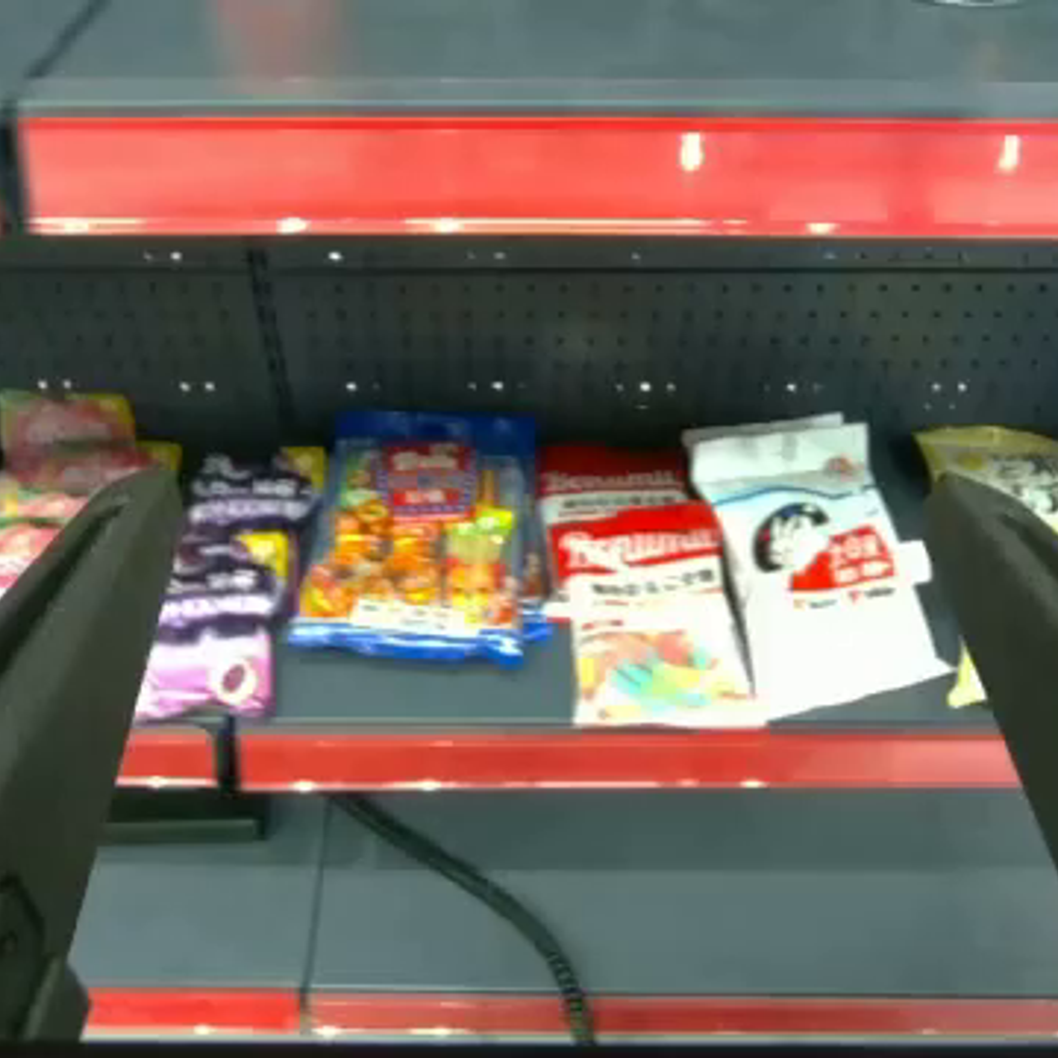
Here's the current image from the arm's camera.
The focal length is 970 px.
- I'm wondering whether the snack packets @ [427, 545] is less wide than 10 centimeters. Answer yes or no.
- No.
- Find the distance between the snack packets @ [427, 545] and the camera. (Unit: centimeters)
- Roughly 69.8 centimeters.
